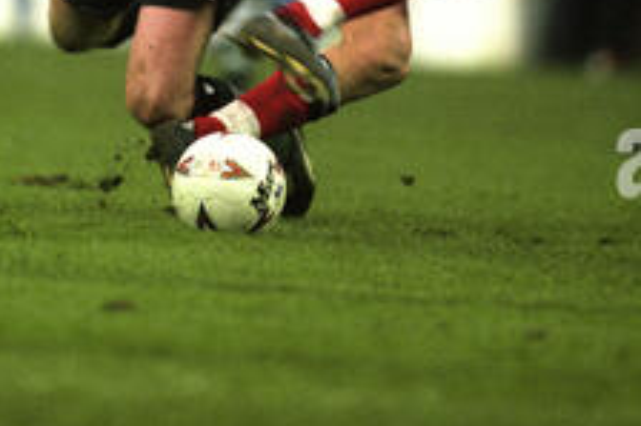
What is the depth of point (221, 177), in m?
11.703
